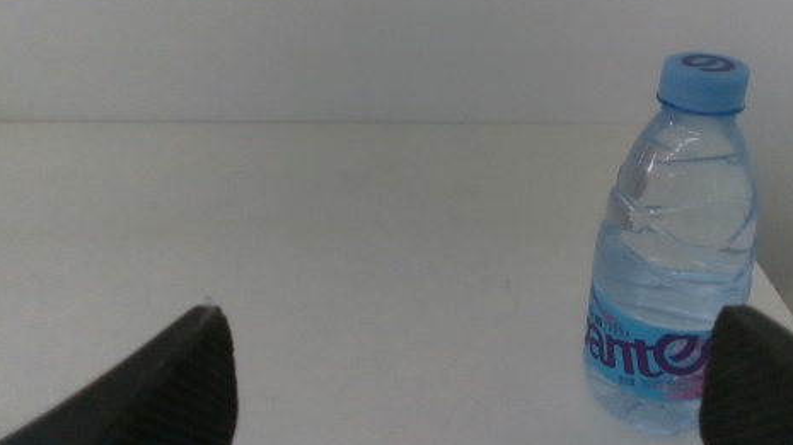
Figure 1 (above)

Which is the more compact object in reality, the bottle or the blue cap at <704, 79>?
the blue cap
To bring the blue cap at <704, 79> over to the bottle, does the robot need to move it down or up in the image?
down
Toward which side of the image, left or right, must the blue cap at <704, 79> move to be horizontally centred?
left
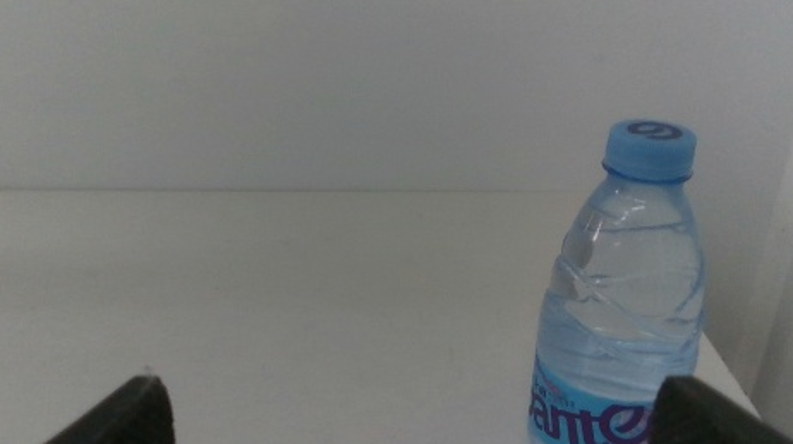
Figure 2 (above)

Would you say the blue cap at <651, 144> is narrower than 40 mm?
yes
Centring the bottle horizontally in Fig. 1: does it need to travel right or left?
left
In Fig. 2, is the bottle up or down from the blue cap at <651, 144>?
down
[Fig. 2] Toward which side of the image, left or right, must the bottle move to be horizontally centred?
left
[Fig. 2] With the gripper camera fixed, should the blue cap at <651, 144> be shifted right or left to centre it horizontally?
left
